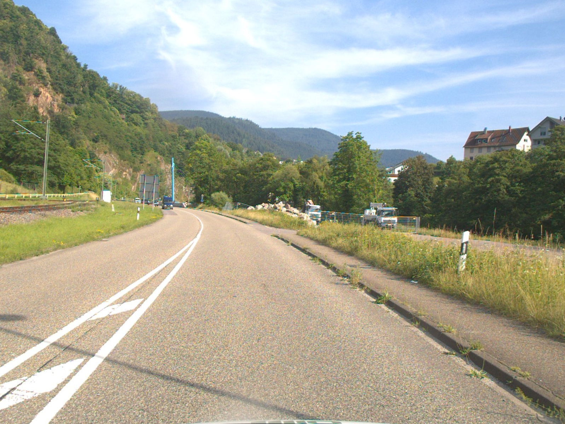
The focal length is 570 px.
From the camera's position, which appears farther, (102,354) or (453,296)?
(453,296)

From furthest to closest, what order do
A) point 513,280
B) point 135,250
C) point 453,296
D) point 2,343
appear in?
point 135,250
point 453,296
point 513,280
point 2,343

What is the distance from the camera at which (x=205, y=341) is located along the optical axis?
677cm

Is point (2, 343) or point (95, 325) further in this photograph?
point (95, 325)

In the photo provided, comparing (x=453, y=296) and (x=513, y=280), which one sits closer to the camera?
(x=513, y=280)

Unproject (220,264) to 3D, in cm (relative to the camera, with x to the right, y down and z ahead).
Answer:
(-173, 141, 1600)

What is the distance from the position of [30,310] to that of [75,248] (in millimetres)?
12517

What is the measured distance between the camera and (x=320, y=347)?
21.7ft

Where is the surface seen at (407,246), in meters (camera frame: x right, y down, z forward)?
(3.44, 0.91, 15.81)

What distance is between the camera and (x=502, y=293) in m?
8.94

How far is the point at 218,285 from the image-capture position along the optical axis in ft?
38.3

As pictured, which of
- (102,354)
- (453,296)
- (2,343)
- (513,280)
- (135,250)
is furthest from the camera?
(135,250)

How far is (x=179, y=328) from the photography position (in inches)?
295

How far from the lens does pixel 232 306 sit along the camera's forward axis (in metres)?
9.29

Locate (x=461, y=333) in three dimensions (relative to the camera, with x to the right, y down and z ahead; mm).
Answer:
(2213, 1431, 7148)

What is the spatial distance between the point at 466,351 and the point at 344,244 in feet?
48.3

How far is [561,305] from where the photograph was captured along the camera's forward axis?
7.42 metres

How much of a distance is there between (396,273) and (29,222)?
20.8 meters

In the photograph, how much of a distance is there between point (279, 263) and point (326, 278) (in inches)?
148

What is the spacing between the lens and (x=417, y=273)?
1257cm

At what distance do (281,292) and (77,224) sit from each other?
23543mm

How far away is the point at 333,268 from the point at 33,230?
1628cm

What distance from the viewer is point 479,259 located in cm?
1111
